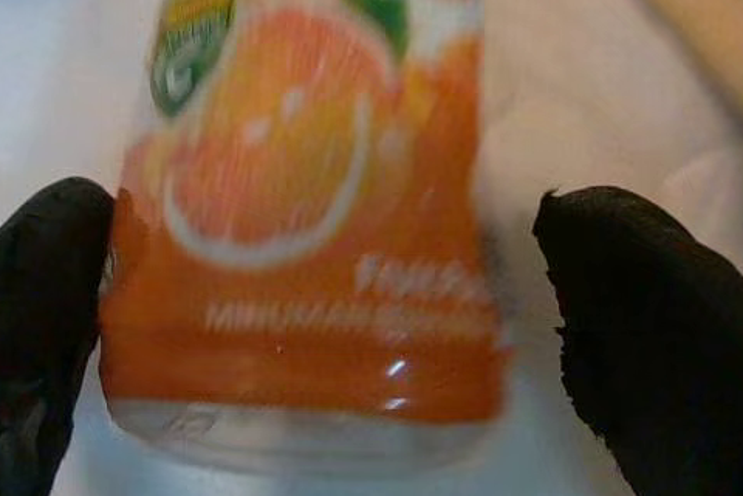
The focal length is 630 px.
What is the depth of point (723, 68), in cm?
12.6
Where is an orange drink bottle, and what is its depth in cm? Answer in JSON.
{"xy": [310, 127], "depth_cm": 7.9}
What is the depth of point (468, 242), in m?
0.079
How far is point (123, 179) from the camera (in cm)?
8.8
